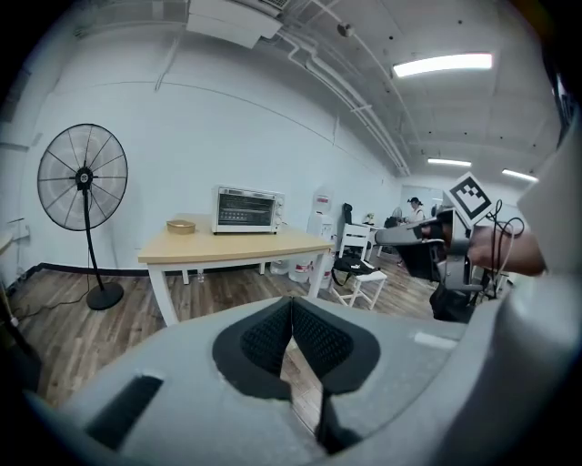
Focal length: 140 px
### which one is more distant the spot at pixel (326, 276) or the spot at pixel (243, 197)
The spot at pixel (326, 276)

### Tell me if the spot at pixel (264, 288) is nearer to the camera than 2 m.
Yes

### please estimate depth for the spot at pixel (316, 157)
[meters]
2.05 m

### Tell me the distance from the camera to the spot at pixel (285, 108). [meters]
1.57 m

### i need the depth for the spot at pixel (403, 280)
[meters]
2.03 m

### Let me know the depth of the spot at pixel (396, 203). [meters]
4.72 m

